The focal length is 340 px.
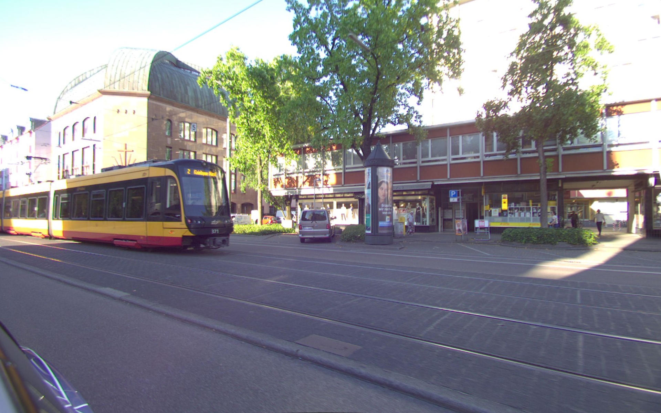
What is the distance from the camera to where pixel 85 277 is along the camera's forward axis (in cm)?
772

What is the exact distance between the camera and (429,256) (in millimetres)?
14015

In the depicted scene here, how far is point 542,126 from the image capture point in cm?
1964

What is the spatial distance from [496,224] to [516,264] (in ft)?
50.6

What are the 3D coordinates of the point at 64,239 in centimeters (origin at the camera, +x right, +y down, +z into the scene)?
(-1387, 178, 1830)

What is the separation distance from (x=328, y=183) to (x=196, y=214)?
20.5 m

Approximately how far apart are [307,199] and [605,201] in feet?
137

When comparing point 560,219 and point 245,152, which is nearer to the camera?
point 560,219

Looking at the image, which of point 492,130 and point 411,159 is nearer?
point 492,130

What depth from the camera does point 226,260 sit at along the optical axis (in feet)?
36.2

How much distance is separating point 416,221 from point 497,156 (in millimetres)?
8105

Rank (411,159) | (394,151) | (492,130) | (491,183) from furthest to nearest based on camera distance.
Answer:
(411,159) > (394,151) > (491,183) > (492,130)

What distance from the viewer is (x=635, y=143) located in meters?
20.8

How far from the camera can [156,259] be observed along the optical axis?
1104cm

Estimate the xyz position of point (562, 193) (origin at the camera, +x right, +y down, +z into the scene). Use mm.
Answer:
(15852, -768, 22951)

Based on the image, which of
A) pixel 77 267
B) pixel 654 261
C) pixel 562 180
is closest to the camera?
pixel 77 267

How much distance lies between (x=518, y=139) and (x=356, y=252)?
11.9 meters

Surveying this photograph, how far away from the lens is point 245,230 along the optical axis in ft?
39.9

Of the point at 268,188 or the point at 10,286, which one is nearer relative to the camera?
the point at 10,286

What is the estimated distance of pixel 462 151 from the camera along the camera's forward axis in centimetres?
2480

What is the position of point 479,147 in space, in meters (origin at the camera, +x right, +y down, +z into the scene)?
(10.84, -3.92, 24.11)

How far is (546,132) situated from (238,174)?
639 inches

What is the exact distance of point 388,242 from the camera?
17809 millimetres
